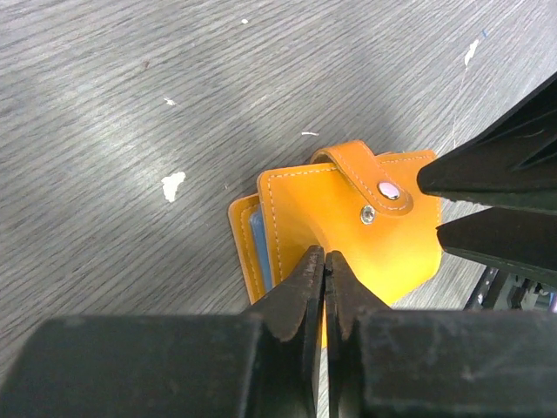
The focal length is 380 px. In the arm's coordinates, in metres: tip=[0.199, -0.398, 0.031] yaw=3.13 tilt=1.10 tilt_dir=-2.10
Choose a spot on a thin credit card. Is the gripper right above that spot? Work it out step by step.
Thin credit card: at (258, 219)
Spot straight below the gripper: (295, 253)
Gap right in the picture ≈ -0.023 m
Gap up in the picture ≈ 0.015 m
Picture right, in the arm's axes = (cos(yaw), sin(yaw)) = (cos(3.13), sin(3.13)) = (-1.000, 0.012)
Picture up, in the arm's axes = (-sin(yaw), cos(yaw)) = (-0.012, -1.000)
Move = gap right · picture right + gap up · picture up = -0.023 · (-1.000, 0.012) + 0.015 · (-0.012, -1.000) = (0.023, -0.015) m
New position = tip + move = (0.199, -0.398) + (0.023, -0.015) = (0.222, -0.413) m
Length of the move = √(0.023² + (-0.015)²) = 0.027 m
Lined up (within 0.02 m)? 0.027 ≥ 0.02, so no
